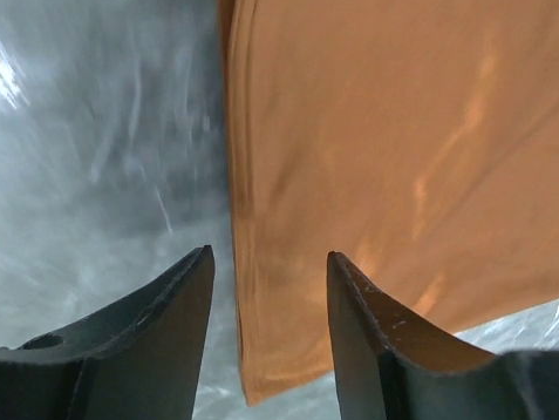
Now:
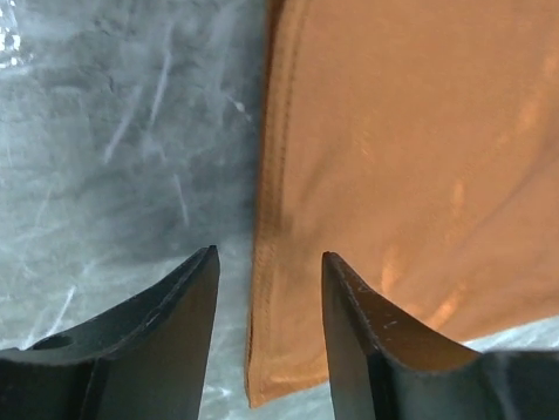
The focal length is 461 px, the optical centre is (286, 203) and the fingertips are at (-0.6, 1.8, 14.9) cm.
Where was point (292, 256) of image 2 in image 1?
[270, 257]
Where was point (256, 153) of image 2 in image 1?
[225, 163]
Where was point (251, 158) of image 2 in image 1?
[221, 169]
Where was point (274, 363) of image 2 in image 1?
[267, 361]
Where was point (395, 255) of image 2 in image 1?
[368, 250]
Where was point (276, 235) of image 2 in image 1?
[252, 238]
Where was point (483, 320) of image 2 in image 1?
[466, 312]
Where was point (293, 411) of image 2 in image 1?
[292, 409]
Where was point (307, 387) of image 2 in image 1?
[302, 384]
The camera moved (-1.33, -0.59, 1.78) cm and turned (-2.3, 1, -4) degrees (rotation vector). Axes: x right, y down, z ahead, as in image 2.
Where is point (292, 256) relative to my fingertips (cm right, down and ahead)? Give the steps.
Same point in image 1: (270, 257)
Lens distortion: small
With the camera's turn undone = (270, 257) rotated by (2.3, -1, 4) degrees = (259, 237)
Parallax in x = 259 - 292 = -33 px
Pixels from centre = 259 - 286 = -27 px
Depth = (focal length × move right - pixels from centre × move ahead) / parallax = (461 × (-1.33) - (-27) × 1.78) / (-33) = (-613.13 - (-48.06)) / (-33) = -565.07 / (-33) = 17.1 cm
Right of the camera = (x - centre x) × depth / focal length = (292 - 286) × 17.1 / 461 = 0.2 cm
Down from the camera = (y - centre y) × depth / focal length = (256 - 203) × 17.1 / 461 = 2.0 cm
Offset = (right, down, depth) - fingertips = (0.2, 2.0, 17.1) - (-0.6, 1.8, 14.9) = (0.8, 0.2, 2.2) cm
Is that point where the fingertips would close? maybe
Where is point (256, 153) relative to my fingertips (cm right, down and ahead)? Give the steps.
Same point in image 1: (225, 163)
Lens distortion: small
With the camera's turn undone = (225, 163) rotated by (2.3, -1, 4) degrees = (220, 140)
Parallax in x = 220 - 256 = -36 px
Pixels from centre = 220 - 286 = -66 px
Depth = (focal length × move right - pixels from centre × move ahead) / parallax = (461 × (-1.33) - (-66) × 1.78) / (-36) = (-613.13 - (-117.48)) / (-36) = -495.65 / (-36) = 13.8 cm
Right of the camera = (x - centre x) × depth / focal length = (256 - 286) × 13.8 / 461 = -0.9 cm
Down from the camera = (y - centre y) × depth / focal length = (153 - 203) × 13.8 / 461 = -1.5 cm
Offset = (right, down, depth) - fingertips = (-0.9, -1.5, 13.8) - (-0.6, 1.8, 14.9) = (-0.3, -3.3, -1.1) cm
Is that point where the fingertips would close? no
